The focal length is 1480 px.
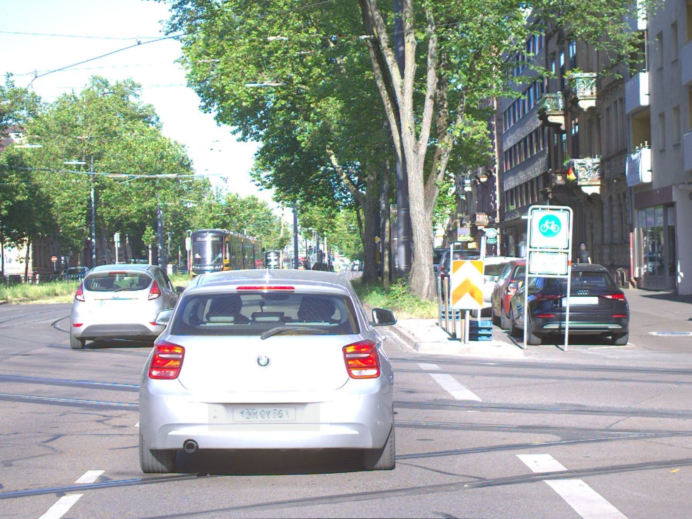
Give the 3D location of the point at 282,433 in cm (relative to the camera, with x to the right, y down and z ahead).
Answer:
(-40, 108, 929)

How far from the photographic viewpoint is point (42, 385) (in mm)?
17717

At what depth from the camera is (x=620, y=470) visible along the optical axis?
33.8ft

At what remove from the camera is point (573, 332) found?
26.0 meters

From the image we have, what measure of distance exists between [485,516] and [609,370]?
10989 mm

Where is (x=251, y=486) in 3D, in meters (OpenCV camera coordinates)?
(-0.63, 1.50, 9.88)

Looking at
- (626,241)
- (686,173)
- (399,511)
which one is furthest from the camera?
(626,241)

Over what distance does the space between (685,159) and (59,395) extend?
37.4 metres

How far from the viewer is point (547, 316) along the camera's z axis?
25446mm

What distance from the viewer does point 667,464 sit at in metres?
10.6

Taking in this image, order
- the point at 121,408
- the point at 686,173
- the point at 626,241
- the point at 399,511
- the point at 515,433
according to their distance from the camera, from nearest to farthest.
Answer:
the point at 399,511 → the point at 515,433 → the point at 121,408 → the point at 686,173 → the point at 626,241

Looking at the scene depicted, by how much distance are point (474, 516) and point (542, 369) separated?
36.2 feet

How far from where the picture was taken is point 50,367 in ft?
67.1

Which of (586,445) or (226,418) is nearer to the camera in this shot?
(226,418)

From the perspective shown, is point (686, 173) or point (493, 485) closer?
point (493, 485)

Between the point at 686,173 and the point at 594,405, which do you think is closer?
the point at 594,405

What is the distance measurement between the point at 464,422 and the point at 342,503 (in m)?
4.51

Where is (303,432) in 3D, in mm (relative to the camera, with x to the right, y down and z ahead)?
(-266, 1078, 9283)

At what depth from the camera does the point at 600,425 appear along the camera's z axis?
43.0 ft

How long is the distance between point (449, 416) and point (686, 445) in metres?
2.97

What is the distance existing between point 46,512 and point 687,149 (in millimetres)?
43599

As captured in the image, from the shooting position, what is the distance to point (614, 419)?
44.8ft

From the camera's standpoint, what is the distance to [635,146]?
196 feet
